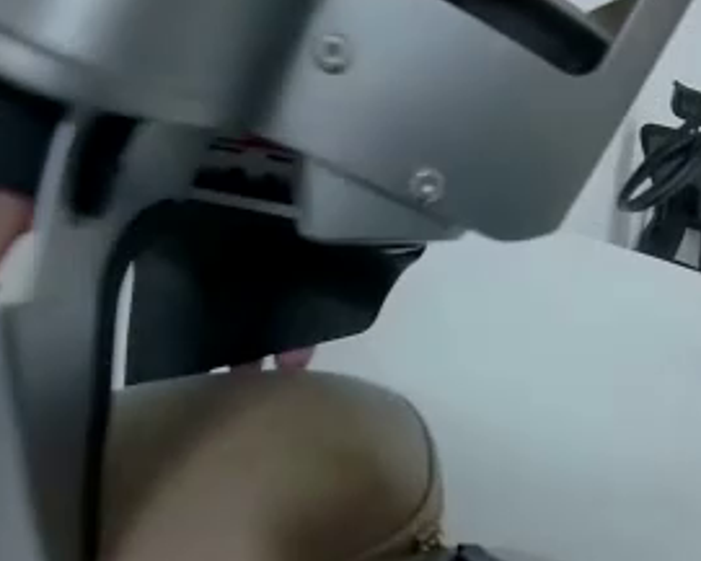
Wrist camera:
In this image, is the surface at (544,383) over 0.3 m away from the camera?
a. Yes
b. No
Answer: b.
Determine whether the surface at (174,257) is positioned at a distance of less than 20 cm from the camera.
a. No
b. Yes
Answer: b.
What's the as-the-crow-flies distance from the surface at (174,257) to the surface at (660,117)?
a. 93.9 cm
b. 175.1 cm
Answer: b.
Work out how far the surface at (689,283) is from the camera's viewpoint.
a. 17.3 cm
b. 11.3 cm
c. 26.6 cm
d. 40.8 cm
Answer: c.
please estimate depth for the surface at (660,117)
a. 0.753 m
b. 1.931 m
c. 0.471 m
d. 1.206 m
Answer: d.
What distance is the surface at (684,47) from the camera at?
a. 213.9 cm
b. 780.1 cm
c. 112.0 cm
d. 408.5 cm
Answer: c.
